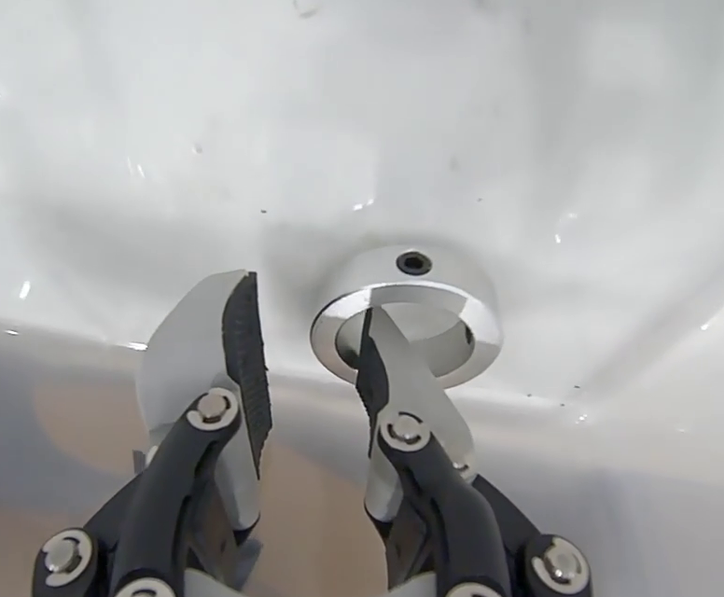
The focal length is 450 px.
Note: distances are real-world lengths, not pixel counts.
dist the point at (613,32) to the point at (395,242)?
approximately 2.3 inches
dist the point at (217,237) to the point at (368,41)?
approximately 2.4 inches
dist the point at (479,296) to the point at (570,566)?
approximately 2.4 inches
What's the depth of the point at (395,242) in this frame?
approximately 4.5 inches
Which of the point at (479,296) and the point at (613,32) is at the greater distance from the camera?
the point at (479,296)
